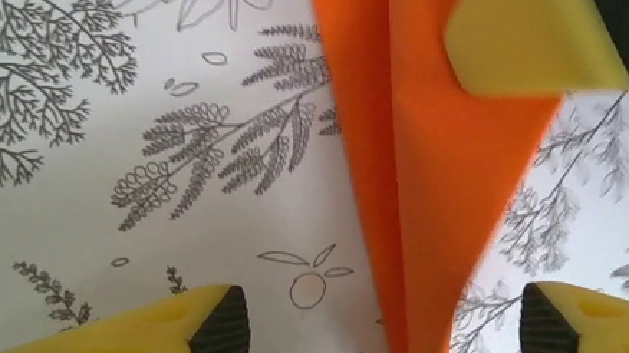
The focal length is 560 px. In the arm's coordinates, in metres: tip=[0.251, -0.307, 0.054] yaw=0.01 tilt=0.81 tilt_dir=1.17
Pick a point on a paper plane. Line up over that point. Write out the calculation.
Paper plane: at (435, 188)
Spot straight below the gripper: (317, 295)
Error right in the image ≈ 0.019 m
Error up in the image ≈ 0.022 m
Image right, in the arm's axes = (cos(yaw), sin(yaw)) = (cos(0.01), sin(0.01)) = (1.000, 0.010)
Image up, in the arm's axes = (-sin(yaw), cos(yaw)) = (-0.010, 1.000)
Move = error right · image right + error up · image up = 0.019 · (1.000, 0.010) + 0.022 · (-0.010, 1.000) = (0.019, 0.022) m
Target = tip + move = (0.251, -0.307) + (0.019, 0.022) = (0.270, -0.285) m
Length of the move = √(0.019² + 0.022²) = 0.029 m
Lined up to begin with (within 0.02 m)? 0.029 ≥ 0.02, so no
